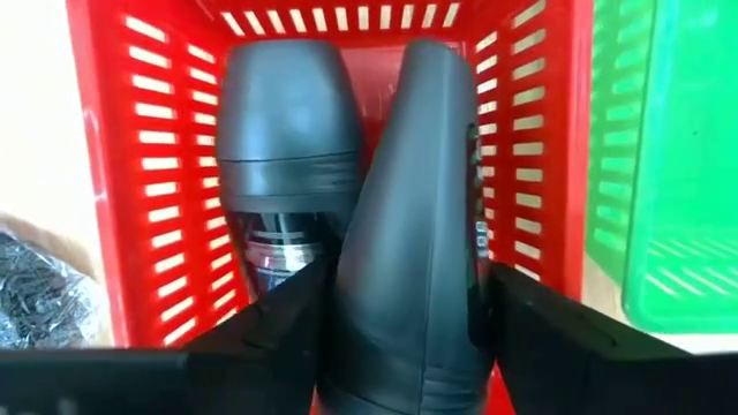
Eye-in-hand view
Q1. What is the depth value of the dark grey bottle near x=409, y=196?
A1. Looks like 8.0 cm.

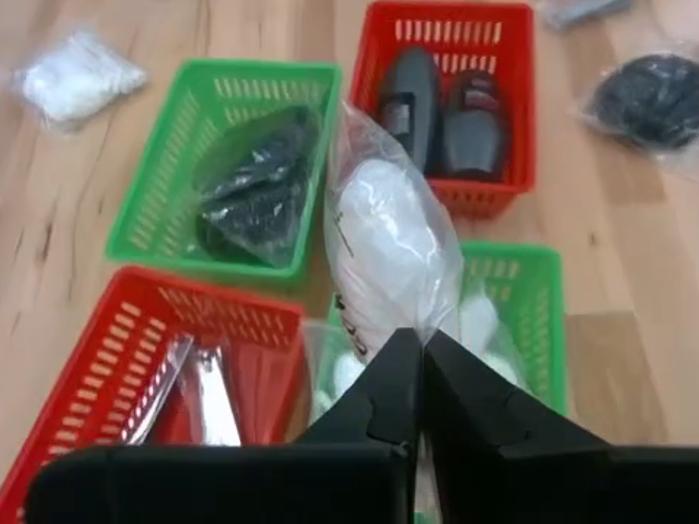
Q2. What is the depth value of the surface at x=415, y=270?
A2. Looks like 11.7 cm.

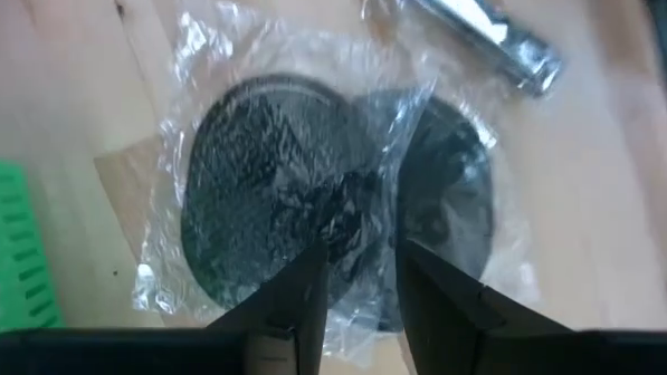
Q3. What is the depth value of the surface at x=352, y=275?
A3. Looks like 14.5 cm.

